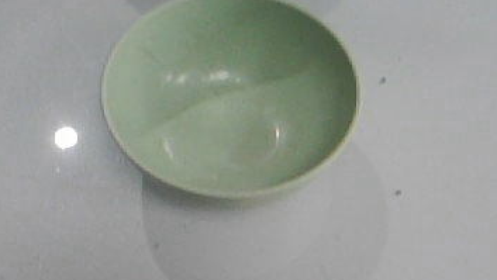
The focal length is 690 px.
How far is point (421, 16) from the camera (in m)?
0.472
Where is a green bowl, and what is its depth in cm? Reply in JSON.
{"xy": [231, 86], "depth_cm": 43.8}
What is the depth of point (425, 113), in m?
0.433
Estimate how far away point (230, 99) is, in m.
0.435
